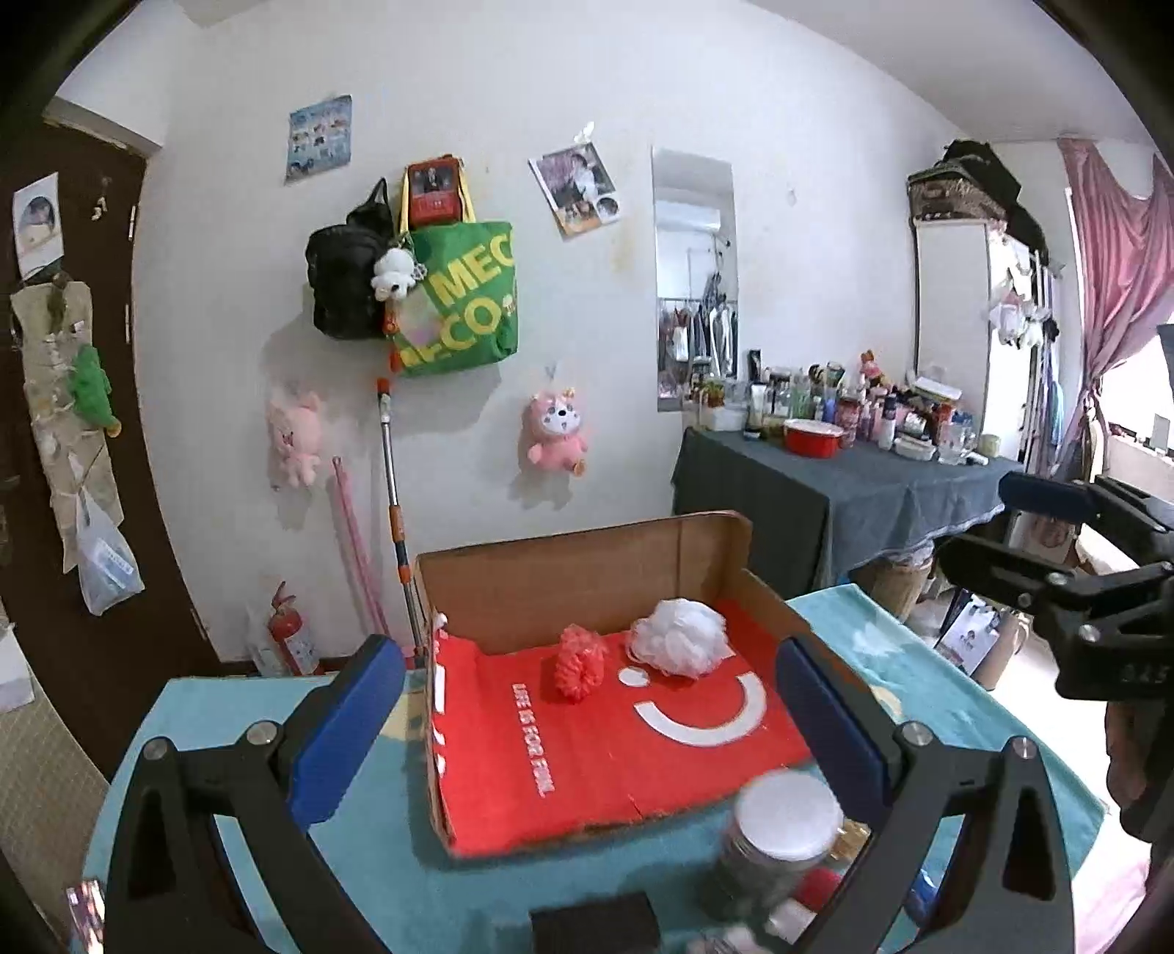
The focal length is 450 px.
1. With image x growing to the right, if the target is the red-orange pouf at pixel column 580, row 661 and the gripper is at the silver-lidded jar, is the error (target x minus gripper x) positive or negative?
Negative.
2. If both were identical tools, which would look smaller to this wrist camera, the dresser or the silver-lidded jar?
The dresser.
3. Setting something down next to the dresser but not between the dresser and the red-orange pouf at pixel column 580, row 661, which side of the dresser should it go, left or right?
Right.
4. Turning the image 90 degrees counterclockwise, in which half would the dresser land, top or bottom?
Top.
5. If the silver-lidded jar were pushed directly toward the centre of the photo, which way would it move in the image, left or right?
Left.
